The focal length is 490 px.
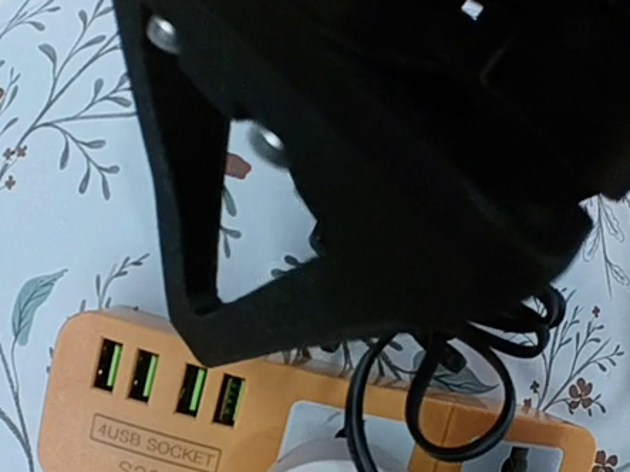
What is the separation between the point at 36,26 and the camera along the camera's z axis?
0.486 feet

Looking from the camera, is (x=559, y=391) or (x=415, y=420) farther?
(x=559, y=391)

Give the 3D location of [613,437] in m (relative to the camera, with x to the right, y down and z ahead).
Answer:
(0.119, 0.078, 0.156)

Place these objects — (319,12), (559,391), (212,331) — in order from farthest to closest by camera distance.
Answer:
1. (559,391)
2. (212,331)
3. (319,12)

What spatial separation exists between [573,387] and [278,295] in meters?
0.148

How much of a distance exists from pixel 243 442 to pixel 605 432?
142 mm

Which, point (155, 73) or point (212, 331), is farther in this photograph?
point (212, 331)

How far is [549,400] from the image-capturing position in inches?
6.06

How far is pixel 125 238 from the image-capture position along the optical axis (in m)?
0.143

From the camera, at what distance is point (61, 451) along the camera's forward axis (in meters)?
0.102

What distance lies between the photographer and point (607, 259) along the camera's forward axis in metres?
0.166

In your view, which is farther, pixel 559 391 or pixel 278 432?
pixel 559 391

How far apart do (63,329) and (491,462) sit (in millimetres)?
117

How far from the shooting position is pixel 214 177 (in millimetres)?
76

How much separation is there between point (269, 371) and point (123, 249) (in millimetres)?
63

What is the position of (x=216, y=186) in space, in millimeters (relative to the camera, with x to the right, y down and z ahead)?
(-16, -8, 77)

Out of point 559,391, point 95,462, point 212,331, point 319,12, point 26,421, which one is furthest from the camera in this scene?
point 559,391

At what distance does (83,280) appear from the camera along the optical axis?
13.9 centimetres

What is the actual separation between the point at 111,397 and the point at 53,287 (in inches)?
2.02

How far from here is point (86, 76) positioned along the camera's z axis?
14.8cm

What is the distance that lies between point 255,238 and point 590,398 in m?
0.137

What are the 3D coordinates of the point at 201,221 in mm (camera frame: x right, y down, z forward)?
(-19, -3, 79)

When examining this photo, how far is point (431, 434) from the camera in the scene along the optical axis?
116mm
